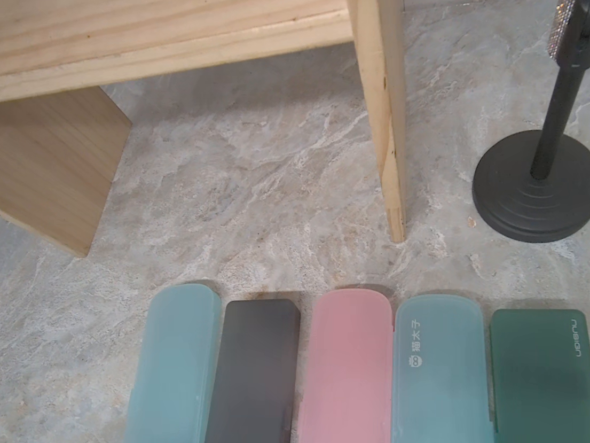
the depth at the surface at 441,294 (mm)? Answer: 297mm
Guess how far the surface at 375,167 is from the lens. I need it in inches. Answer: 16.0in
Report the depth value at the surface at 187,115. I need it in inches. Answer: 21.9in
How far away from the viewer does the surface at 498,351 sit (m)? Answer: 0.254m
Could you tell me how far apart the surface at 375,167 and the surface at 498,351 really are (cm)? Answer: 22.5cm
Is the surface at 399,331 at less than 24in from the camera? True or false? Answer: true
